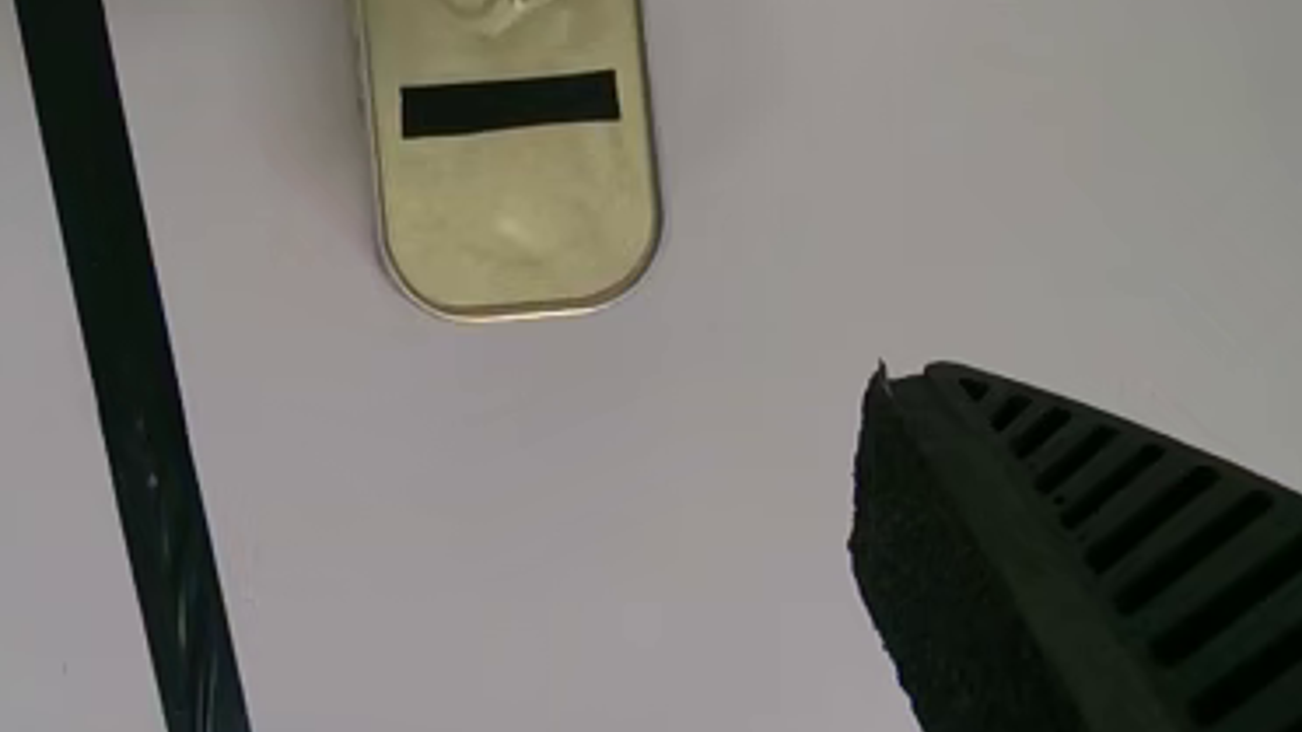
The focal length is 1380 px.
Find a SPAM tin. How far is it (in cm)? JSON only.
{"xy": [519, 218], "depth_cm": 26.7}
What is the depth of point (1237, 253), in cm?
34.0
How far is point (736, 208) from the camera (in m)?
0.321
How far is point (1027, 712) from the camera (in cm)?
8.1
